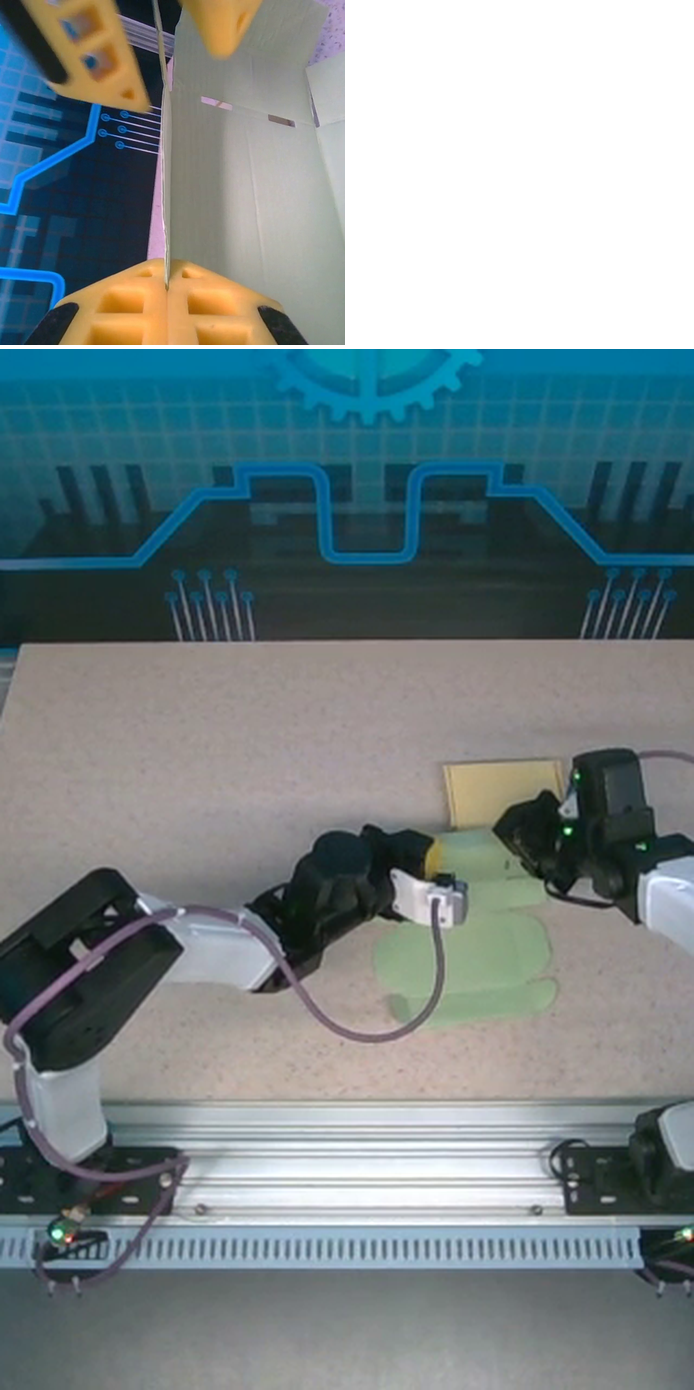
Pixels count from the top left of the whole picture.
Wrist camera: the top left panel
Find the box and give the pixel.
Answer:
(258, 216)

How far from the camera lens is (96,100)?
85 millimetres

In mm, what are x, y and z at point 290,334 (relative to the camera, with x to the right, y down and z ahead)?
(23, 31, 54)

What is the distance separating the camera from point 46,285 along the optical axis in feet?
1.513

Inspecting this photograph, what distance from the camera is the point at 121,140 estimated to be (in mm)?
587

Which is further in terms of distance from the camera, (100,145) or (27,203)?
(100,145)

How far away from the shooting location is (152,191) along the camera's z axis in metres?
0.580

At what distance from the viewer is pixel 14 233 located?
0.465 metres

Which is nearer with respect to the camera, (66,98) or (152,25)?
(66,98)

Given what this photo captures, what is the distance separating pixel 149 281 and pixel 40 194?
485 millimetres

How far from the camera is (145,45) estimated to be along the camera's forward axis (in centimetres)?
66.8

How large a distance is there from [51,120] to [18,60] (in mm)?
144

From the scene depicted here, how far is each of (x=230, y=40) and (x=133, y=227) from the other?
0.473m

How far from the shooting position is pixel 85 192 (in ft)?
1.740

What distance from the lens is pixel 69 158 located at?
538mm

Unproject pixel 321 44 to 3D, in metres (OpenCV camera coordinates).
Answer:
(0.122, -0.104, 0.230)

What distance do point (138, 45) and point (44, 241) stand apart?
0.484 m

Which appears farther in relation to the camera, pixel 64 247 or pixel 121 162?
pixel 121 162
